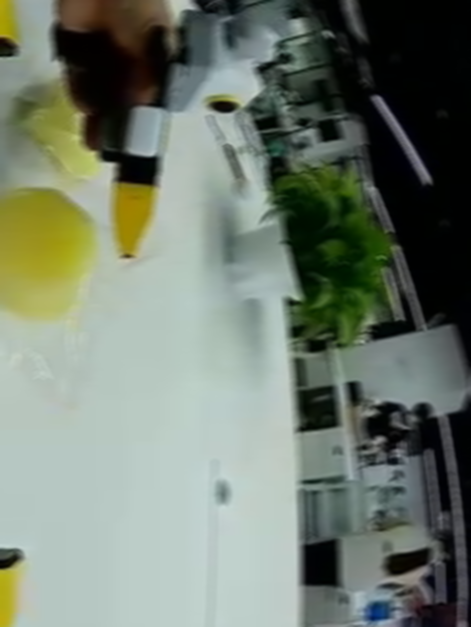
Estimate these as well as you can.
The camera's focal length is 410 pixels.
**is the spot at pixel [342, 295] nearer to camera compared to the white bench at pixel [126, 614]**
No

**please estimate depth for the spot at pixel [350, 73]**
5537 mm

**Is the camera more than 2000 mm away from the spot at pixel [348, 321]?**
No

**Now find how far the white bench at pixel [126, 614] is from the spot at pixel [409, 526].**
2610 mm

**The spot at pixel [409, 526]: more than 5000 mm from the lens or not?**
No

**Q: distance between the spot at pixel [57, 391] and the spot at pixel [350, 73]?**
6797 mm

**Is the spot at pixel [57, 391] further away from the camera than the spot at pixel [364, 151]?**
No

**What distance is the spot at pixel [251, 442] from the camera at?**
729 mm

